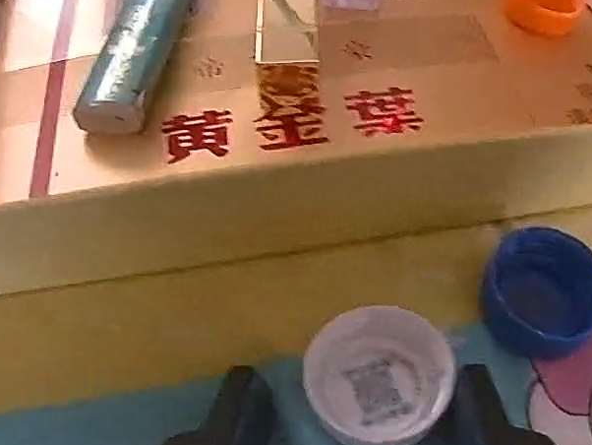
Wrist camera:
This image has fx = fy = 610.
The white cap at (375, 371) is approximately 0.029 m in width.
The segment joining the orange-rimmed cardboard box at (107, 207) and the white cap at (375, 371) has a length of 0.064 m.
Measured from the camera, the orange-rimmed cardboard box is 0.118 m away.
